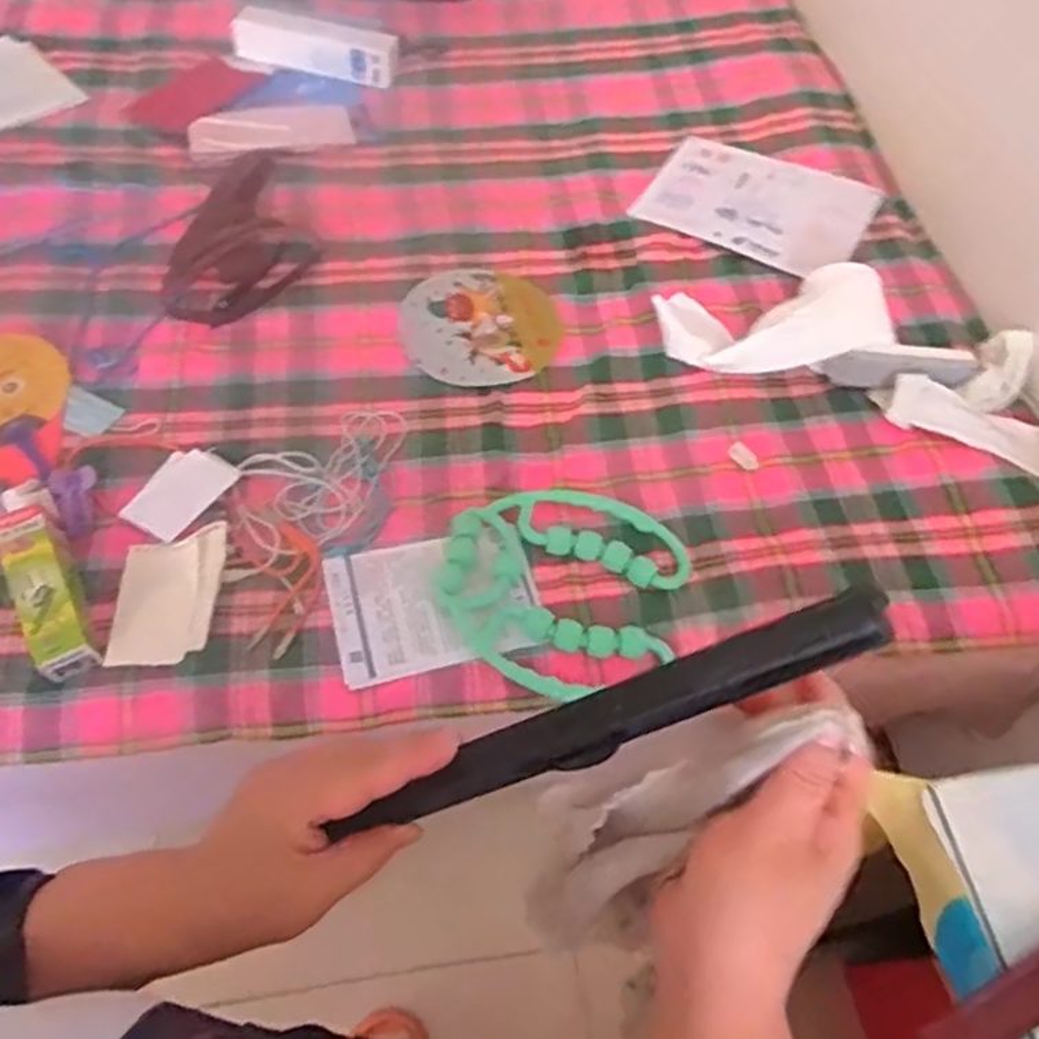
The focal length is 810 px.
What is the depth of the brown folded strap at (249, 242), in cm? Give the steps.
Edge pixels: (271, 155), (167, 315)
Real span ≈ 26.3 cm
Span in pixels = √((271 − 167)² + (315 − 155)²) = 191 px
Distance = focal length × real span ÷ span in pixels = 810 × 26.3 ÷ 191 = 111.5 cm
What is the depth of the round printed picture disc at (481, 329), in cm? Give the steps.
Edge pixels: (398, 329), (563, 329)
Real span ≈ 22.0 cm
Span in pixels = 563 − 398 = 165 px
Distance = focal length × real span ÷ span in pixels = 810 × 22.0 ÷ 165 = 108.0 cm
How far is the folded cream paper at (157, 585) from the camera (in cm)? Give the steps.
Edge pixels: (224, 521), (104, 666)
Real span ≈ 19.1 cm
Span in pixels = √((224 − 104)² + (666 − 521)²) = 188 px
Distance = focal length × real span ÷ span in pixels = 810 × 19.1 ÷ 188 = 82.3 cm
